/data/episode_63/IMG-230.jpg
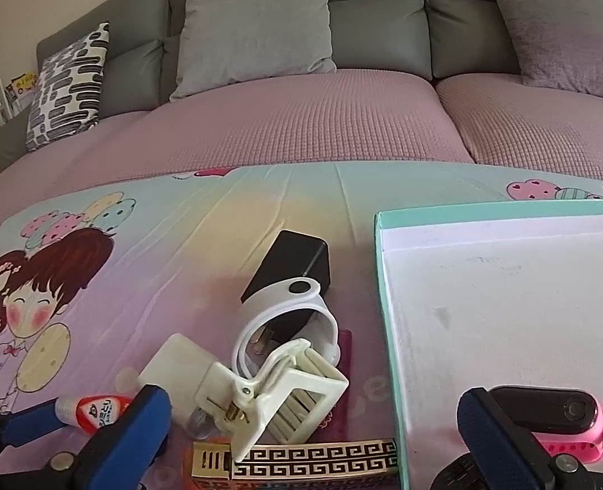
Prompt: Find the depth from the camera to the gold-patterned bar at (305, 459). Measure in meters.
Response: 0.109

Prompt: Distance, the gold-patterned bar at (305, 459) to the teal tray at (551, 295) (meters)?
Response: 0.172

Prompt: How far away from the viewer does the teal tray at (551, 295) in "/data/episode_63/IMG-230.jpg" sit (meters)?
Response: 0.170

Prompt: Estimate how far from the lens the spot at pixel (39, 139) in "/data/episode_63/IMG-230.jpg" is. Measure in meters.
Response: 0.902

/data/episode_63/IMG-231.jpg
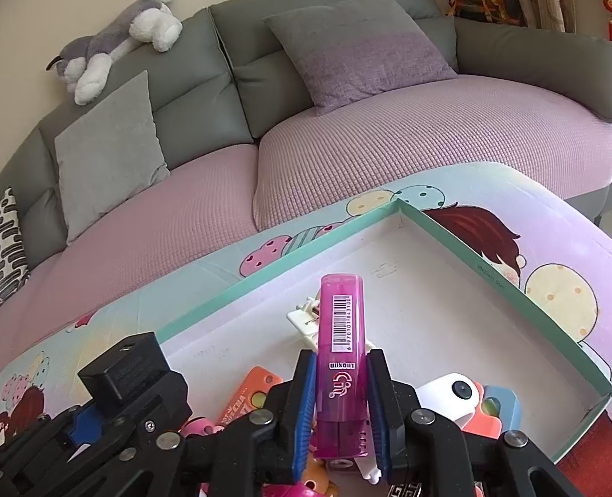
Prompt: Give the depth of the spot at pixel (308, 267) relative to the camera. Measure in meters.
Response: 0.266

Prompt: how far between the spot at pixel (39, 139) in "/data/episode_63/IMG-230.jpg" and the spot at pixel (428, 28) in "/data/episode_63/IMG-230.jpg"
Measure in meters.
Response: 1.247

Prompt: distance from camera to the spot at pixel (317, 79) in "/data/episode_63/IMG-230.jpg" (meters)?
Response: 0.659

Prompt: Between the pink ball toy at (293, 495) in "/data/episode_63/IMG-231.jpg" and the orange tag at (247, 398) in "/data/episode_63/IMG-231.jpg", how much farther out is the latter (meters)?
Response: 0.066

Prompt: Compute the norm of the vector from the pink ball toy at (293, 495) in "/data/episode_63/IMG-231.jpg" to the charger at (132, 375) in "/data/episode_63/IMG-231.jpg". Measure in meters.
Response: 0.094

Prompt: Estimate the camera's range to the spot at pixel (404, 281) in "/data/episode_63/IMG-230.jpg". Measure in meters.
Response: 0.203

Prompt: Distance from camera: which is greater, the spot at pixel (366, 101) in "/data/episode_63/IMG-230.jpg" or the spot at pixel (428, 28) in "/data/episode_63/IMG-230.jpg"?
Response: spot at pixel (428, 28) in "/data/episode_63/IMG-230.jpg"

